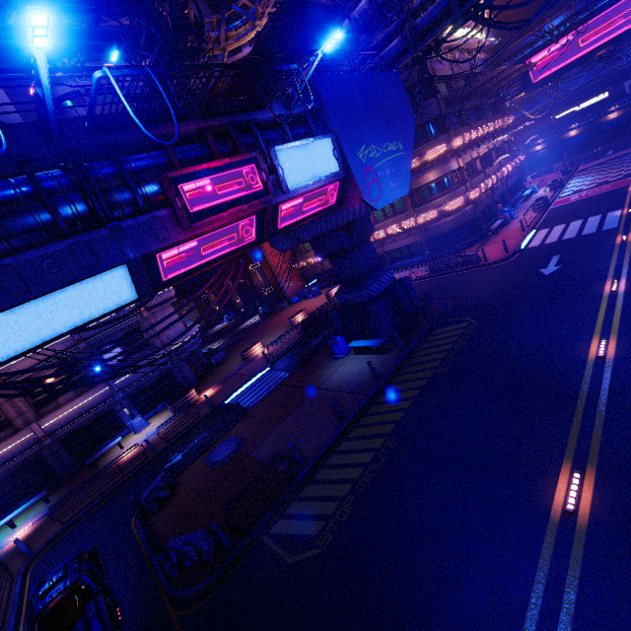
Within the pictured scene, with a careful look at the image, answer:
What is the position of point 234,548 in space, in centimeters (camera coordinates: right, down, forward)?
(-266, 763, 1033)

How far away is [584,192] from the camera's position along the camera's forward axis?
29531 mm

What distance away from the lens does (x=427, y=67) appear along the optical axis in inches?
1025

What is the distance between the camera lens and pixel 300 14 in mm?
18328

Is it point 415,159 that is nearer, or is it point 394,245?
point 415,159

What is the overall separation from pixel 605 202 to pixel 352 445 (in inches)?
1099

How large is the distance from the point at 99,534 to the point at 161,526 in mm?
4594

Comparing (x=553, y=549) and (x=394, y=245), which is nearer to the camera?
(x=553, y=549)

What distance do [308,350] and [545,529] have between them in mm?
18743

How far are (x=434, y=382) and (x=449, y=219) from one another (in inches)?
807

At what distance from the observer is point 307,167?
12.4m

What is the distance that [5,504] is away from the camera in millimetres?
21062

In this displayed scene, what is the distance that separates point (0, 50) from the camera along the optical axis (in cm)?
1769

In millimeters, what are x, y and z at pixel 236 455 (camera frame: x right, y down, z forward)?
(-3880, 6819, 15422)

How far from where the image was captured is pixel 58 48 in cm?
1931

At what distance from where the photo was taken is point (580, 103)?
3581cm

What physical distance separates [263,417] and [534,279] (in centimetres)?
1744

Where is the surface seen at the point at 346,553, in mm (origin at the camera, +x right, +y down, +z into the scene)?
(854, 6550, 8680)

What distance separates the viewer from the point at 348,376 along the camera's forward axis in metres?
17.5

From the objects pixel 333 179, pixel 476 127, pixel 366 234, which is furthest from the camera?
pixel 476 127

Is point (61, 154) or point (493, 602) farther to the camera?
point (61, 154)

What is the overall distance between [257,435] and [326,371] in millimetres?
5560

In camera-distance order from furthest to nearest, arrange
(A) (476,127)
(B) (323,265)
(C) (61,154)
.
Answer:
1. (B) (323,265)
2. (A) (476,127)
3. (C) (61,154)
